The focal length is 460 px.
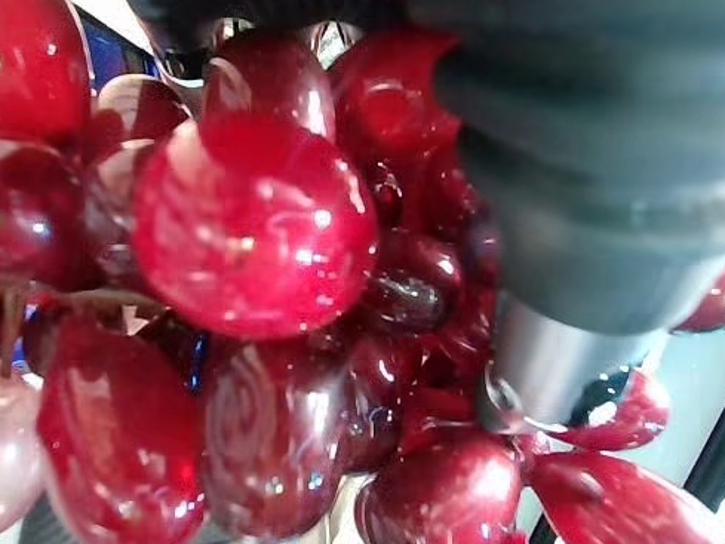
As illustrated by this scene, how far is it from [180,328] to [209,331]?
11 mm

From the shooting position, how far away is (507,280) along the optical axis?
0.070 m

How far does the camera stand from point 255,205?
0.063 meters

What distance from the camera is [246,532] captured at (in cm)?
8.1

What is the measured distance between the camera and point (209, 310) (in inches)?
2.70

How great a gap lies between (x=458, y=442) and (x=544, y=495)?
0.026m

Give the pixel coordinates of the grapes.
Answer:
(254, 220)

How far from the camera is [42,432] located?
0.084 m

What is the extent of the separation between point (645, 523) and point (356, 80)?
10.2cm

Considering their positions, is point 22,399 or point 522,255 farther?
point 22,399

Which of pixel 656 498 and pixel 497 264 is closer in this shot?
pixel 497 264

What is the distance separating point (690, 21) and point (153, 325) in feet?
0.294

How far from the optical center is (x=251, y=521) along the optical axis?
80mm

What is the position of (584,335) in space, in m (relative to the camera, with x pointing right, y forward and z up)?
(0.030, 0.066, -0.009)

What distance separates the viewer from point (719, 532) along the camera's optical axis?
0.318ft

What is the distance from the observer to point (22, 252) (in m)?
0.075

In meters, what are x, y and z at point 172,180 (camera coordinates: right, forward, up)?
(-0.028, 0.066, 0.013)
